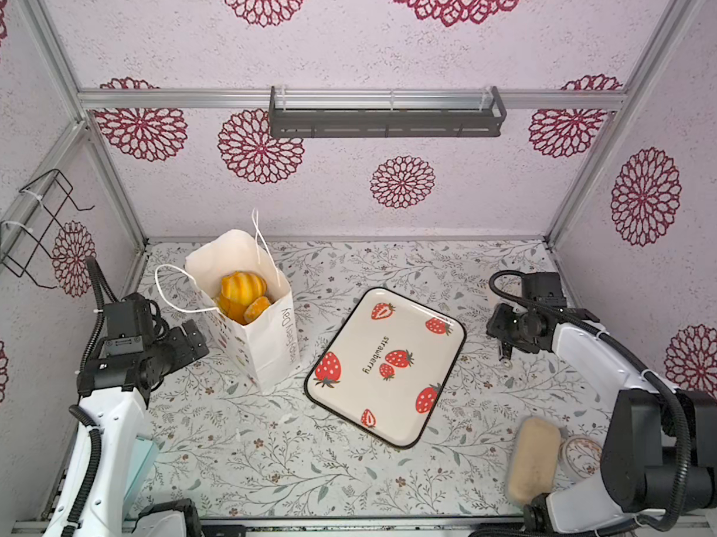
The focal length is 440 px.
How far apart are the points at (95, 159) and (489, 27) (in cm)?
91.3
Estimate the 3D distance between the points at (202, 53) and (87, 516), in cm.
83.5
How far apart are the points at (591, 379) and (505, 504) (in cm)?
37.8
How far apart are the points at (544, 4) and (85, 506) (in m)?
1.059
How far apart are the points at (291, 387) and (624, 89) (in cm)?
96.8
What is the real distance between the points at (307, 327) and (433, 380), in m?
0.318
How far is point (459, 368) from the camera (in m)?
0.987
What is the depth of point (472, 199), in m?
1.191
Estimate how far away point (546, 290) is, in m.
0.729
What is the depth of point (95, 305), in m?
0.603
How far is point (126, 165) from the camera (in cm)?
109.4
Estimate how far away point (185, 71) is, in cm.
91.5
